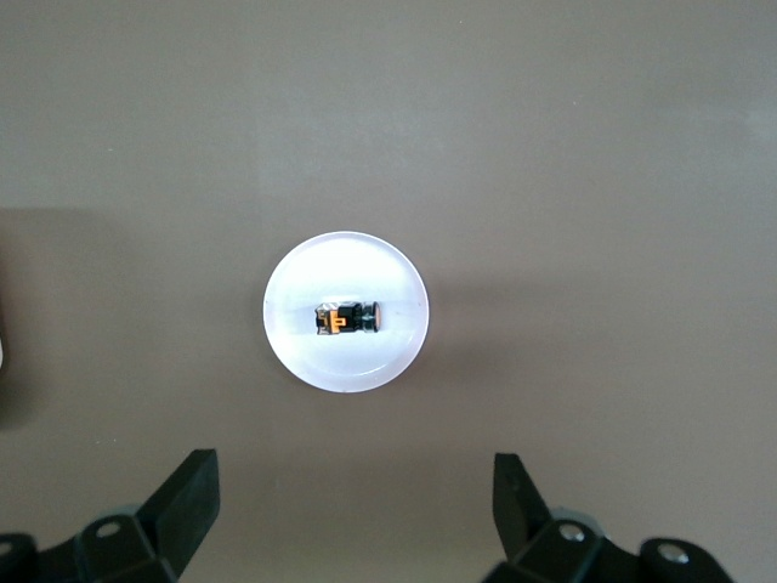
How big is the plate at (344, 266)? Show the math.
Actual size ≈ 18.4 cm
Opposite edges: (264, 312), (427, 312)
Size in pixels = 427 - 264 = 163 px
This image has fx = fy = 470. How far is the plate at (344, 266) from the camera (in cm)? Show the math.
Distance from the camera = focal length · actual size / size in pixels = 470 · 18.4 / 163 = 53.1 cm
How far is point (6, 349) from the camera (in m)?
0.539
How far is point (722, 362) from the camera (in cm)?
56.5
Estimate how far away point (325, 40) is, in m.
0.491
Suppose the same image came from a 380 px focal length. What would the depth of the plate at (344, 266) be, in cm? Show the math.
Distance from the camera = focal length · actual size / size in pixels = 380 · 18.4 / 163 = 42.9 cm
